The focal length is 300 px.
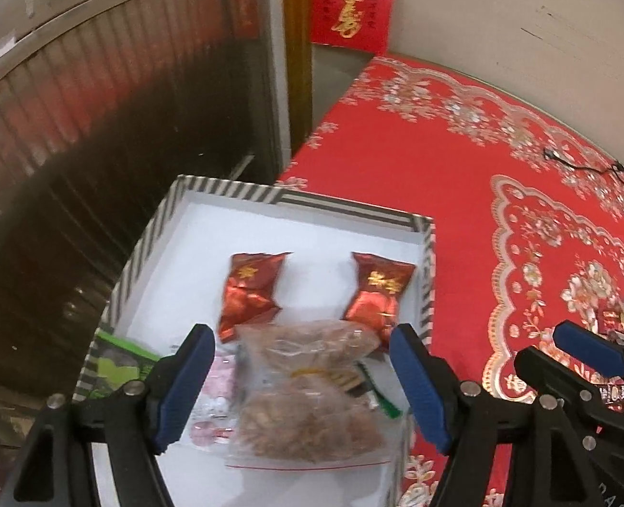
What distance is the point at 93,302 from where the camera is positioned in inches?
11.97

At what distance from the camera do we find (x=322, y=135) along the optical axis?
32.2 centimetres

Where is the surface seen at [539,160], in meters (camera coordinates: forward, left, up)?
(0.331, -0.347, 0.139)

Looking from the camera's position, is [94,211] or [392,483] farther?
[94,211]

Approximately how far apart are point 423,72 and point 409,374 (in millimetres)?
543

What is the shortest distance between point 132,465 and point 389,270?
187 millimetres

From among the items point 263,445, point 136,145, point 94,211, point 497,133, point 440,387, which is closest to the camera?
point 440,387

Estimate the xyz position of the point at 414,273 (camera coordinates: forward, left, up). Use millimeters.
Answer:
(225, -82, -16)

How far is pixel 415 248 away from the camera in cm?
24.0

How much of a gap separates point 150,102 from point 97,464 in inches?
15.45

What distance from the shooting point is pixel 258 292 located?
0.613 ft

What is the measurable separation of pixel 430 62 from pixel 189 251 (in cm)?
58.0

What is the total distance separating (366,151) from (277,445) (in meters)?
0.291

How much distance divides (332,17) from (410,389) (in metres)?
0.648

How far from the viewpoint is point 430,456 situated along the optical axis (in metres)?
0.160

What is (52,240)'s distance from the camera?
0.223 meters

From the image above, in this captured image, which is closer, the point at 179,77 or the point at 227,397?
the point at 227,397

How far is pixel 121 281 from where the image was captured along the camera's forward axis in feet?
0.600

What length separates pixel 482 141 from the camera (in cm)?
33.7

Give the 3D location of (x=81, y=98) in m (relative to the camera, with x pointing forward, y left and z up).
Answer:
(0.199, 0.234, 0.159)

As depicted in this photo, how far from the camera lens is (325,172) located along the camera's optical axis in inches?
11.42

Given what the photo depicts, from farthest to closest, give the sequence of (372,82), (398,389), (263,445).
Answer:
(372,82) → (398,389) → (263,445)

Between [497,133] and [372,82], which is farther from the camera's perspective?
[372,82]
